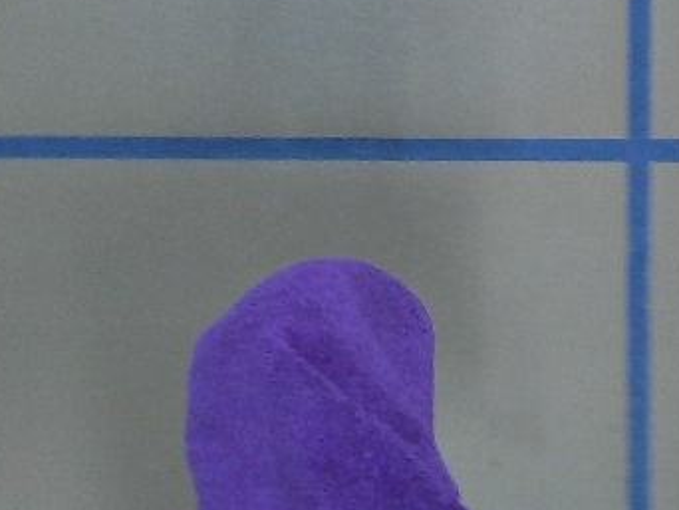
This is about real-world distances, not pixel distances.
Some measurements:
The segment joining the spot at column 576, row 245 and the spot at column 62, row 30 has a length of 24.8 cm.
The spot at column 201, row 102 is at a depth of 41.5 cm.
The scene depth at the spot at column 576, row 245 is 40.8 cm.
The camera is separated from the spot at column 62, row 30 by 41.8 cm.
